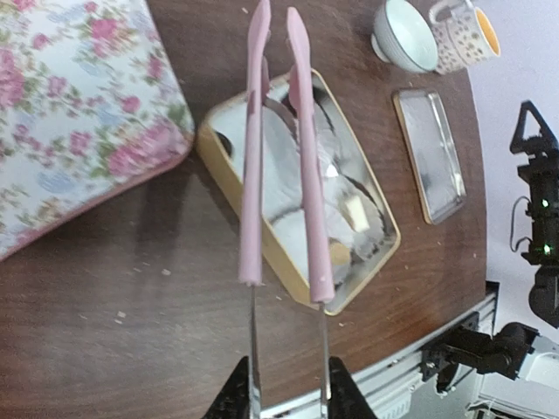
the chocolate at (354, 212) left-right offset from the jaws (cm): 6.4 to the right
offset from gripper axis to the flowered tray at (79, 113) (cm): 16.1 to the left; 8.6 up
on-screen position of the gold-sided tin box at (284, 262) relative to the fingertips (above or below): above
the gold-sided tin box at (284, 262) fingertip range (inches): 5.5
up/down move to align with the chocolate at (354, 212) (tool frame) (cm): 2.7 down
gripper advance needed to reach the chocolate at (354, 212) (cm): 20.4
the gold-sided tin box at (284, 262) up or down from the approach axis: down
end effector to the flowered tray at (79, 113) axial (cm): 12.8
